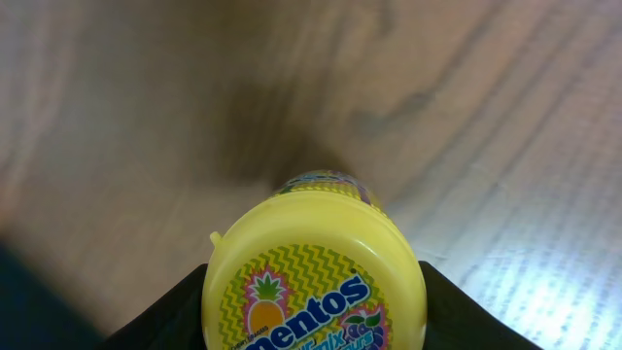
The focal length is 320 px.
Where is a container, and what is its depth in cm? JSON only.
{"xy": [314, 286], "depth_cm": 6.6}
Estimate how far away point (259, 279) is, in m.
0.067
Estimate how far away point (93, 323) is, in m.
0.212
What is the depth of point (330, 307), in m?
0.065
